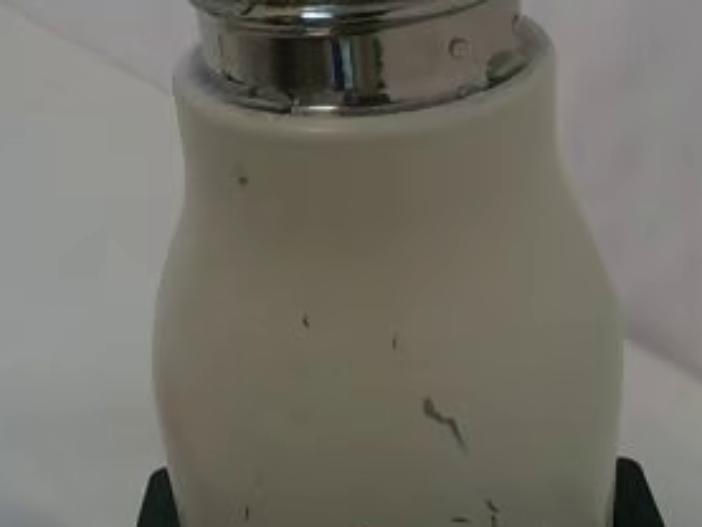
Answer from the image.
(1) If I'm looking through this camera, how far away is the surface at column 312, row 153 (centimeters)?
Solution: 10.9 cm
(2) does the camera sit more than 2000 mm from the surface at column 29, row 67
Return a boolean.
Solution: false
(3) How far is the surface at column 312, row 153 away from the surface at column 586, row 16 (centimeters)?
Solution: 38.4 cm
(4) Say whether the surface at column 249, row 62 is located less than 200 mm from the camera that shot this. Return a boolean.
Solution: true
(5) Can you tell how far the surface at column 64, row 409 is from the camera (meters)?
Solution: 0.389 m
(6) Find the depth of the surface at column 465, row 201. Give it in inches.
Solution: 4.5 in
